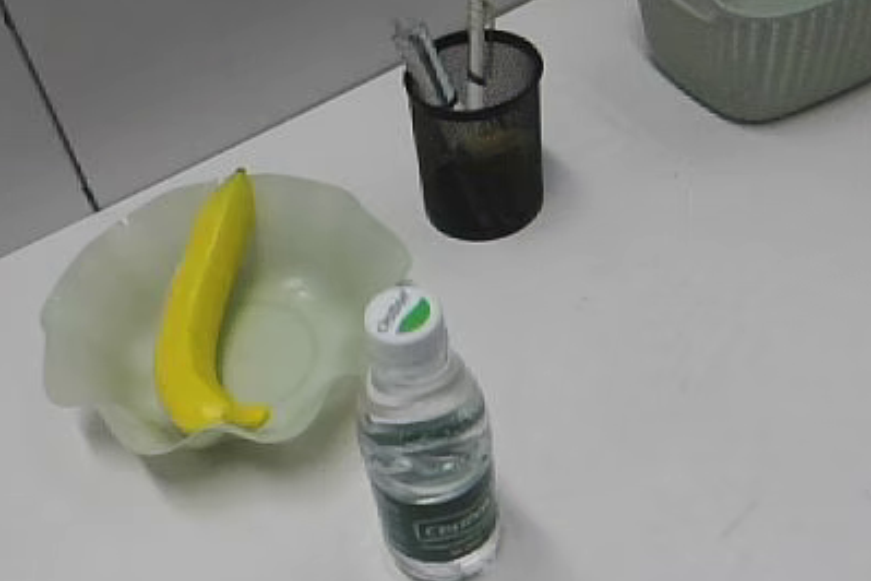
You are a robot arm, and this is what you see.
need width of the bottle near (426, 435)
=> 5.6 cm
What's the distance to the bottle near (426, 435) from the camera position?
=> 44.7 cm
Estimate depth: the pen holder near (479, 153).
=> 63.9 cm
